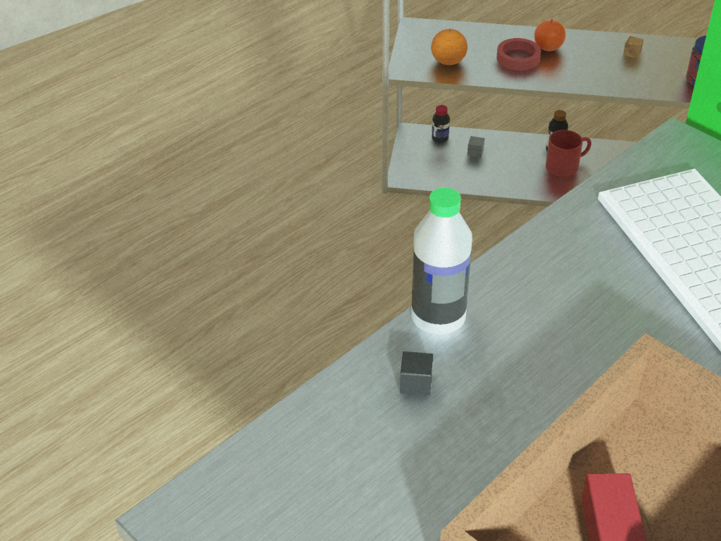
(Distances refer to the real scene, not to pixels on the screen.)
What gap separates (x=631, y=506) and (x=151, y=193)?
1.992 meters

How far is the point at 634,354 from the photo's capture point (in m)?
1.024

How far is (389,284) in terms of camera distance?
8.192ft

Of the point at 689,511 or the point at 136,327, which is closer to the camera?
the point at 689,511

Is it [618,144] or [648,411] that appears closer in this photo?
[648,411]

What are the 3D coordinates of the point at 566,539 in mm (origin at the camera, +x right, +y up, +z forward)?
(181, -237, 963)

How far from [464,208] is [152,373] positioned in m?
0.871

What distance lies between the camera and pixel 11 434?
2194 millimetres

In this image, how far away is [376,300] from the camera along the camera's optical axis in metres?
2.459

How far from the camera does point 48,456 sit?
215.5 cm

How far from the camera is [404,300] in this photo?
245.9cm

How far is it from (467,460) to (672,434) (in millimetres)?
199

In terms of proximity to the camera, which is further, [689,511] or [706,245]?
[706,245]

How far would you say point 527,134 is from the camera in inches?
113.26

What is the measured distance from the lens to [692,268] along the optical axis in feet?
3.912

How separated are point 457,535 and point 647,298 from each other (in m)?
0.421

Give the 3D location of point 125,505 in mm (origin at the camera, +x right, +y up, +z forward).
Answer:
(-444, -444, 2070)
